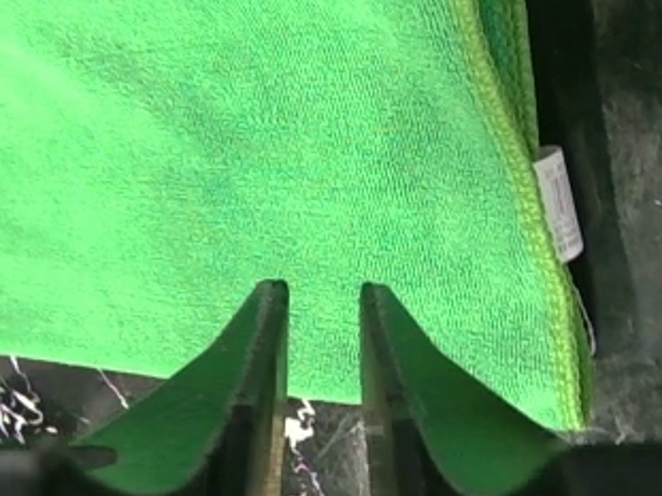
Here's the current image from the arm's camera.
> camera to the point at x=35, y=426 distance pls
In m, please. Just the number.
0.370
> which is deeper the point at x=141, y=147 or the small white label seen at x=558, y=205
point at x=141, y=147
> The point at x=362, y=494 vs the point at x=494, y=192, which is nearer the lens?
point at x=494, y=192
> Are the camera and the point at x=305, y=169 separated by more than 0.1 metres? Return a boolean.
true
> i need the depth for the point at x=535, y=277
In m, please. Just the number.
0.186
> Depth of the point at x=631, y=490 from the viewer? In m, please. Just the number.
0.034
